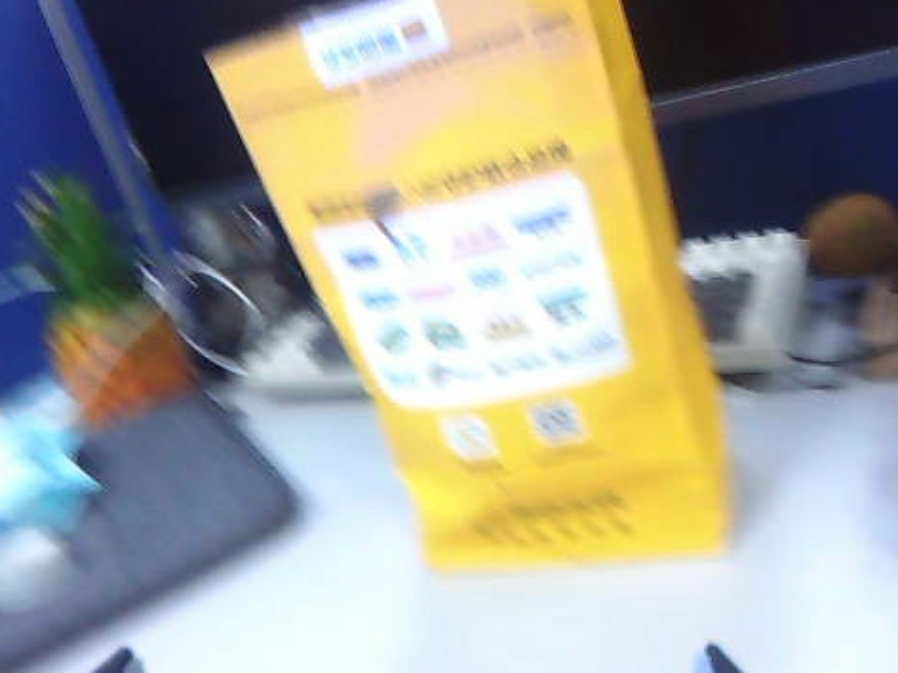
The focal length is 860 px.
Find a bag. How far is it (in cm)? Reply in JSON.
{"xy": [446, 128], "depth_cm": 32.5}
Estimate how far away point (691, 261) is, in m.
0.638
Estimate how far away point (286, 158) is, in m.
0.349
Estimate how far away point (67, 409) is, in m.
0.778
